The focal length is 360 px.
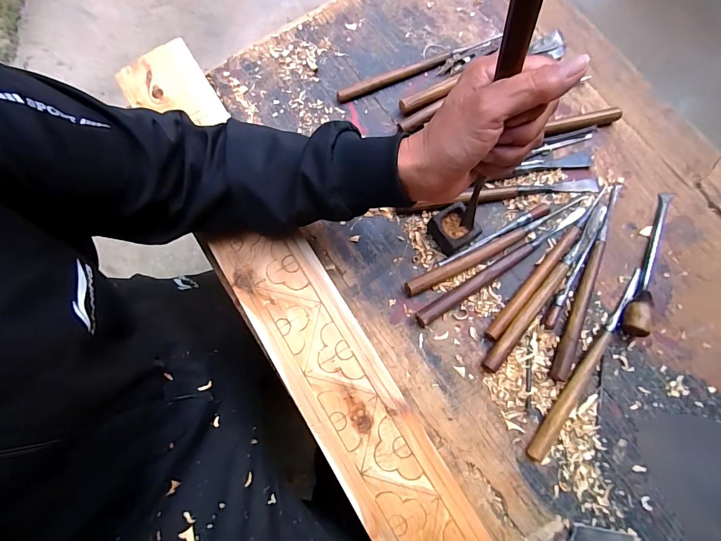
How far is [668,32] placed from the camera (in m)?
1.140

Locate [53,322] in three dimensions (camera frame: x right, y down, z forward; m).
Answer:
(-0.192, 0.033, 0.228)

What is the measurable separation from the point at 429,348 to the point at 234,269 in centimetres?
23.8

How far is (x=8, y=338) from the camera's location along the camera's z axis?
0.202 m

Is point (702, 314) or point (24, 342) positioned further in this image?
point (702, 314)

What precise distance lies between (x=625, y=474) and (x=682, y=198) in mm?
333

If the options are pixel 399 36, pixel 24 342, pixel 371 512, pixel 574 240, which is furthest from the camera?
pixel 399 36

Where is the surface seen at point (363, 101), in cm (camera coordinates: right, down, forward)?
(0.4, -23.1, 49.8)

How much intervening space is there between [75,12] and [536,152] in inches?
56.66

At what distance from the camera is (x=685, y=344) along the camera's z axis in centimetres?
41.2

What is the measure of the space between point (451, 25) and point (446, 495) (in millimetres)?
592

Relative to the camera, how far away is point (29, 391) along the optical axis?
206 mm

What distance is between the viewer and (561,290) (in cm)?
42.0

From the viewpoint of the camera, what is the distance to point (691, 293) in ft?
1.394

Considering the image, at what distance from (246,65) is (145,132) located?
28.9 centimetres

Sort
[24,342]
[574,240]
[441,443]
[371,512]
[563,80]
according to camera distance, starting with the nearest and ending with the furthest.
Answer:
[24,342], [563,80], [371,512], [441,443], [574,240]

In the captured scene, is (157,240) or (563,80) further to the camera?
(157,240)

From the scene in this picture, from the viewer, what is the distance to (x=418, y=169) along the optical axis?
28.5cm

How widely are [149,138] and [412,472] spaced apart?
0.379 m

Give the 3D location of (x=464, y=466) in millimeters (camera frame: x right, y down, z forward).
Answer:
(109, 206, 383)

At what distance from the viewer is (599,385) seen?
1.321 ft

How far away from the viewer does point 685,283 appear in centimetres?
42.8

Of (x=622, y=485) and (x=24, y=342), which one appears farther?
(x=622, y=485)
